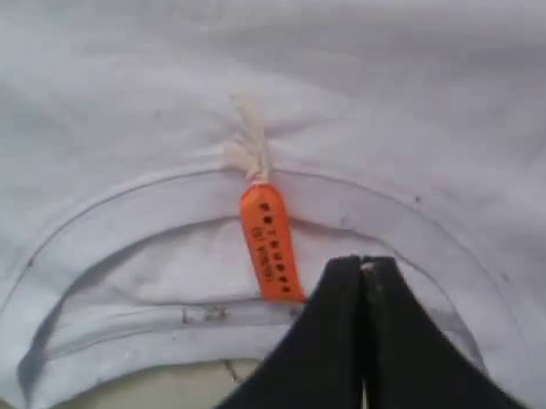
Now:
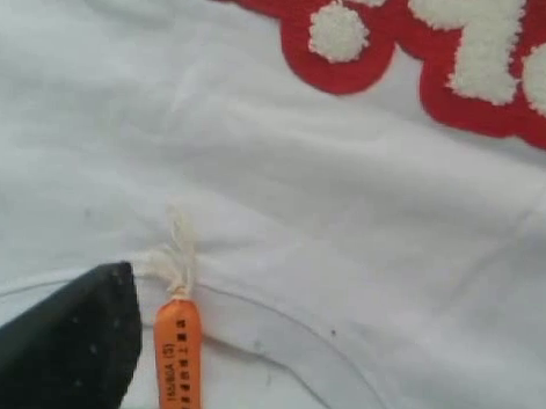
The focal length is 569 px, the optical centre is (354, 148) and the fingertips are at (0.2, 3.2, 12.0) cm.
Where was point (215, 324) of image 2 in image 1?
[298, 205]
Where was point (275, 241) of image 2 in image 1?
[343, 116]
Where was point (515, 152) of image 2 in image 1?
out of view
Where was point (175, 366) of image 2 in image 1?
[267, 248]
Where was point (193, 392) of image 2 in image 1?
[288, 271]
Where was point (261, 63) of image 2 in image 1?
out of view
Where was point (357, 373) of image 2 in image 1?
[448, 236]
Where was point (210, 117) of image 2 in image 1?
out of view
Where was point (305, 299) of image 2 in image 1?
[383, 170]
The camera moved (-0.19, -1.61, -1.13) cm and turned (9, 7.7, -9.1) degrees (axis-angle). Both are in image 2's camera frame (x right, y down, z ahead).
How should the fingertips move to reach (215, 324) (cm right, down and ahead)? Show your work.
Same point in image 1: (298, 205)
Lens distortion: small
Corrected for the turn = (298, 205) rotated by (-9, -7.7, 9.1) degrees = (201, 283)
Shift in y = 283 − 324 = -41 px
Pixels from centre = 283 − 148 = 135 px
Depth = (focal length × move down − pixels from centre × move ahead) ÷ shift = (569 × (-1.61) − 135 × (-1.13)) ÷ (-41) = (-916.09 − (-152.55)) ÷ (-41) = -763.54 ÷ (-41) = 18.6 cm
Right of the camera = (x − centre x) × depth ÷ focal length = (215 − 354) × 18.6 ÷ 569 = -4.5 cm
Down from the camera = (y − centre y) × depth ÷ focal length = (324 − 148) × 18.6 ÷ 569 = 5.8 cm
Offset = (right, down, depth) − fingertips = (-4.5, 5.8, 18.6) − (0.2, 3.2, 12.0) = (-4.7, 2.6, 6.6) cm
Between the fingers? no
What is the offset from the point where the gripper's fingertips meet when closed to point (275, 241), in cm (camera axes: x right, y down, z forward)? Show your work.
Same point in image 1: (343, 116)
Lens distortion: small
Corrected for the turn = (343, 116) rotated by (-9, -7.7, 9.1) degrees = (264, 198)
Shift in y = 198 − 241 = -43 px
Pixels from centre = 198 − 148 = 50 px
Depth = (focal length × move down − pixels from centre × move ahead) ÷ shift = (569 × (-1.61) − 50 × (-1.13)) ÷ (-43) = (-916.09 − (-56.5)) ÷ (-43) = -859.59 ÷ (-43) = 20.0 cm
Right of the camera = (x − centre x) × depth ÷ focal length = (275 − 354) × 20.0 ÷ 569 = -2.8 cm
Down from the camera = (y − centre y) × depth ÷ focal length = (241 − 148) × 20.0 ÷ 569 = 3.3 cm
Offset = (right, down, depth) − fingertips = (-2.8, 3.3, 20.0) − (0.2, 3.2, 12.0) = (-3.0, 0.1, 8.0) cm
Between the fingers? no
